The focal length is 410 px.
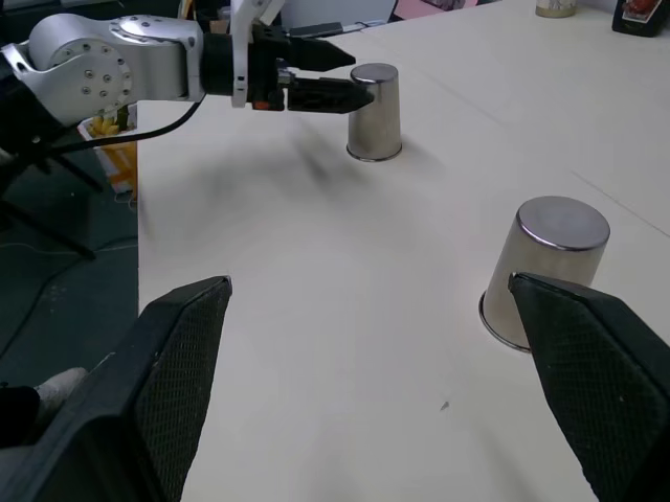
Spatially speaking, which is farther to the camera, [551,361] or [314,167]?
[314,167]

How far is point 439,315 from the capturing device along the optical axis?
26.7cm

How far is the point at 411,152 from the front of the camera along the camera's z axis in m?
0.416

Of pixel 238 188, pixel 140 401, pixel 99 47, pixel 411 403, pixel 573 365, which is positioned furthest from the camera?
pixel 238 188

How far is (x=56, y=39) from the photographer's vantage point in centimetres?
27.2

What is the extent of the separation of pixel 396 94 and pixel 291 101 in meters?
0.105

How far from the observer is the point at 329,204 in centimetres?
36.1

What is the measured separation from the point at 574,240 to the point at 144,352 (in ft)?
0.664

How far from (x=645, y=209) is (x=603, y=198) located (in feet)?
0.101

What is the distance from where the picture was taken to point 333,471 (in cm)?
20.2

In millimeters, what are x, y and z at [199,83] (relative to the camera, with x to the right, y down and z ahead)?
(-101, -131, 321)

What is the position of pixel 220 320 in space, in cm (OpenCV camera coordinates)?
(-2.5, 1.6, 9.6)

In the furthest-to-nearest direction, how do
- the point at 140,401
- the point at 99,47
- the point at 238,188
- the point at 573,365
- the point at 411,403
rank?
the point at 238,188 > the point at 99,47 > the point at 411,403 > the point at 573,365 > the point at 140,401

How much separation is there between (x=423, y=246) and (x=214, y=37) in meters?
0.228

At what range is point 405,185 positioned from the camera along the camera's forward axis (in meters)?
0.376

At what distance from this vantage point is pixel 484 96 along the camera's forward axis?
19.47 inches

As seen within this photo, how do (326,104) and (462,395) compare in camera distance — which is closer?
(462,395)

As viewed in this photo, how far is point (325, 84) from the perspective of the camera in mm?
329

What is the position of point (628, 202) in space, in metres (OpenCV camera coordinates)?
(0.249, -0.040, 0.339)

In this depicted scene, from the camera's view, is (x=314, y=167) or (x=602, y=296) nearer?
(x=602, y=296)

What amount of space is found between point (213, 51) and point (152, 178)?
0.154 meters

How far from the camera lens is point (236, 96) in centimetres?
32.6

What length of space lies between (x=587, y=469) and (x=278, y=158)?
1.263 feet
